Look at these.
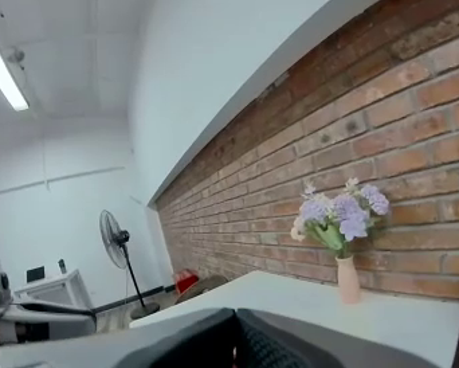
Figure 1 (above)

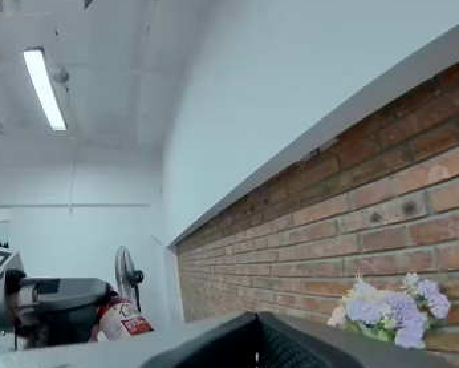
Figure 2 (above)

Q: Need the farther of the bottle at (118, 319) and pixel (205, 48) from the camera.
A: pixel (205, 48)
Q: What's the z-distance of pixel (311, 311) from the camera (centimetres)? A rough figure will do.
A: 54
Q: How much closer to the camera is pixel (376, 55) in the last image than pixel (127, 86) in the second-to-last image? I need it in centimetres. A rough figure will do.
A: 252
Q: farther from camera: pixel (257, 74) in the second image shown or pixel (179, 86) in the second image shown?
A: pixel (179, 86) in the second image shown
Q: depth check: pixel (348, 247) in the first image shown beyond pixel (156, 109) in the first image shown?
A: No.
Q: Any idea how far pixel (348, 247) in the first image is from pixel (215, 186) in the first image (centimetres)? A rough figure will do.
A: 85
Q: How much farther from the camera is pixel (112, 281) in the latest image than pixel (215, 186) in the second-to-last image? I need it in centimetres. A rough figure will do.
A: 136
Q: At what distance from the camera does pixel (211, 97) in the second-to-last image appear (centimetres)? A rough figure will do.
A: 78
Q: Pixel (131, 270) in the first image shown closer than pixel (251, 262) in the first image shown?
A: No.
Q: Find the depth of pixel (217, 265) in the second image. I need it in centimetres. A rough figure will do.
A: 136
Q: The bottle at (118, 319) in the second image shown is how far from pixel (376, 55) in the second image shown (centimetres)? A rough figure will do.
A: 56
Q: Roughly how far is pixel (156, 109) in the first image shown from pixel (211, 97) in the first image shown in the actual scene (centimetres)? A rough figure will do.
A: 97
